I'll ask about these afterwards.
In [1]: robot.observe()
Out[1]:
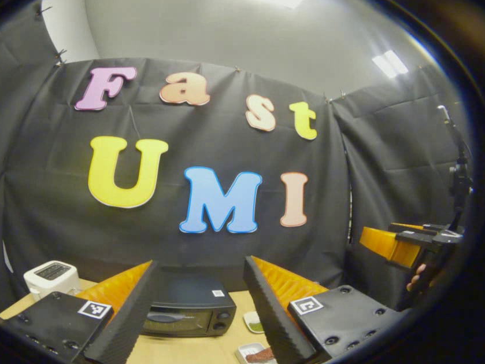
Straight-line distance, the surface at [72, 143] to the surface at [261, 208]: 97.6 centimeters.
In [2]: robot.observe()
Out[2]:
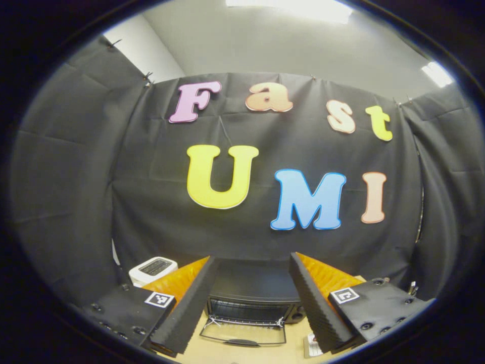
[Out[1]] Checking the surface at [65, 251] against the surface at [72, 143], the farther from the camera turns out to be the surface at [72, 143].
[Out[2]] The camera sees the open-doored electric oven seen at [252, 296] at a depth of 37.1 centimeters.
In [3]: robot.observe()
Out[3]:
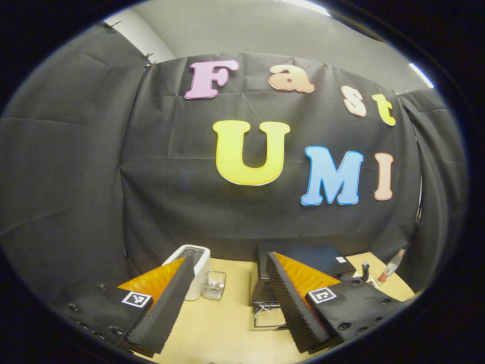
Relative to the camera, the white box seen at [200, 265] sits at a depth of 46.1 centimeters.
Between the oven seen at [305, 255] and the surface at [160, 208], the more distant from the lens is the surface at [160, 208].
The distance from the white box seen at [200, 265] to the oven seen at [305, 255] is 37.4 centimeters.
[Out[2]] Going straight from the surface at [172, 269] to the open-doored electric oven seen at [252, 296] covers 35.0 centimeters.
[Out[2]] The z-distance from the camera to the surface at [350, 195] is 68.7 centimeters.
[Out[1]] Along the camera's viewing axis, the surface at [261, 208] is 87.1 centimeters out.
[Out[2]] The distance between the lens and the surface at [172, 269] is 52.4 centimeters.
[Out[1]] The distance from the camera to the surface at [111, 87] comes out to 67.2 centimeters.
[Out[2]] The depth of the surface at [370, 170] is 69.1 centimeters.
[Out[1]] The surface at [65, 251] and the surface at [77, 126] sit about 68.7 centimeters from each other.
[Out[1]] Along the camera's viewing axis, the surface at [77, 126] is 57.9 centimeters out.
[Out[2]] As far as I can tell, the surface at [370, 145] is 70.8 centimeters from the camera.
